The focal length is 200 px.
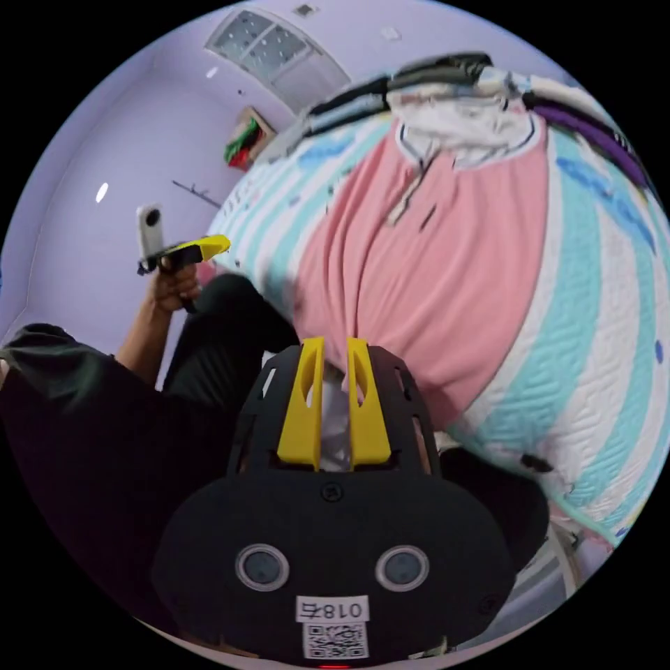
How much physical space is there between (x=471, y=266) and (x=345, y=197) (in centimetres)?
19.4

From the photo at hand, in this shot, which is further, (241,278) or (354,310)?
(241,278)

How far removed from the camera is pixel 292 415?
72 millimetres

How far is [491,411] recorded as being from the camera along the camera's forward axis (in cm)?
12.4

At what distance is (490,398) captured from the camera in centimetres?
12.4

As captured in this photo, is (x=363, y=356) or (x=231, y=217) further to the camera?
(x=231, y=217)

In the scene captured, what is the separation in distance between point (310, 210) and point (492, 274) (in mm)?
277

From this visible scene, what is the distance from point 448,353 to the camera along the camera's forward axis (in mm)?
141

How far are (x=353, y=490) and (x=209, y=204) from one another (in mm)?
2282

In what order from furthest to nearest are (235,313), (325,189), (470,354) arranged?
1. (235,313)
2. (325,189)
3. (470,354)

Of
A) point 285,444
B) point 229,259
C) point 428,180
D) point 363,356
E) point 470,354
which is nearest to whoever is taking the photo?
point 285,444

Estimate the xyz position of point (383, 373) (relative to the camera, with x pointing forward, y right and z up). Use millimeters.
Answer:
(92, 22, -14)

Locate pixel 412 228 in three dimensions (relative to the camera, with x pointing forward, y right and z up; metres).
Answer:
(0.167, 0.074, 0.113)

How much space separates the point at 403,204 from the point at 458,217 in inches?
2.77

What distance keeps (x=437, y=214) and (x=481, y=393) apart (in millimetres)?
168

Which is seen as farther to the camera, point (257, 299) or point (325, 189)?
point (257, 299)

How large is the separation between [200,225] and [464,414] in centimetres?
225.7

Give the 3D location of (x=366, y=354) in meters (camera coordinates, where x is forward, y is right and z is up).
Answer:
(0.104, 0.015, -0.006)

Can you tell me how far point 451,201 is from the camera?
0.488ft

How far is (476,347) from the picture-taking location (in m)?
0.126

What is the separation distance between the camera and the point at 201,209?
135.5 cm

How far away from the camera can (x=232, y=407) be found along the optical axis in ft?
0.951

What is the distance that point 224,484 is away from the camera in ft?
0.143
